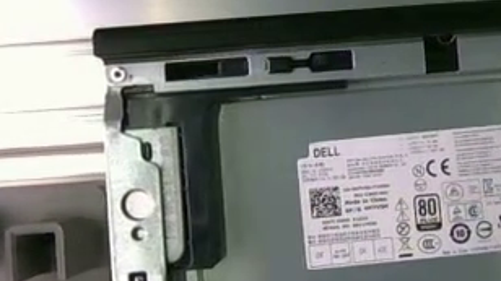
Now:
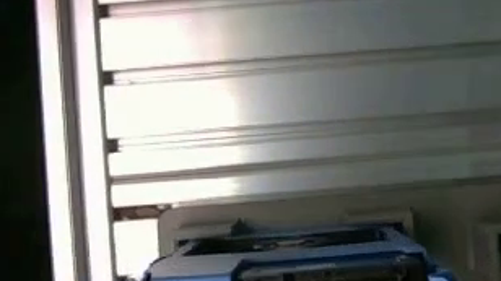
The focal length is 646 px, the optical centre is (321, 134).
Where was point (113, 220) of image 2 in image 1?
out of view
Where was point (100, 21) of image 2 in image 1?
out of view
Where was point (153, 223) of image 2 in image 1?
out of view
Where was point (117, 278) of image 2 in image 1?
out of view
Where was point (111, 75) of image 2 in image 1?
out of view
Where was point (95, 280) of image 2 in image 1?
out of view
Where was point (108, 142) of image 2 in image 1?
out of view
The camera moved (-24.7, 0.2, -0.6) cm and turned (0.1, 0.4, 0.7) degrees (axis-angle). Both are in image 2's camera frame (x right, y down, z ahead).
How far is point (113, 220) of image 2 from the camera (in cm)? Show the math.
Same point in image 1: out of view, so can't triangulate
Estimated depth ≈ 37.0 cm
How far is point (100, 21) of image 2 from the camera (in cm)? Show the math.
Same point in image 1: out of view, so can't triangulate
Estimated depth ≈ 37.2 cm
